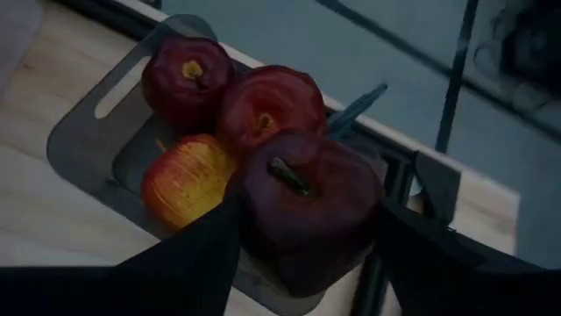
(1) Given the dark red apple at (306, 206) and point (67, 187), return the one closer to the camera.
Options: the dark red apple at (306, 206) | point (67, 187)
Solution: the dark red apple at (306, 206)
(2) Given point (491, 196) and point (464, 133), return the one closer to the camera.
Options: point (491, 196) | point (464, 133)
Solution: point (491, 196)
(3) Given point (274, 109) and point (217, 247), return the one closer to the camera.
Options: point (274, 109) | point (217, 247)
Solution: point (217, 247)
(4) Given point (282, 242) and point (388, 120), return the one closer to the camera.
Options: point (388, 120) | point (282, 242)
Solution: point (282, 242)
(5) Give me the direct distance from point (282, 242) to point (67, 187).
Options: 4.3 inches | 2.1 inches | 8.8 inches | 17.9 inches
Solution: 8.8 inches
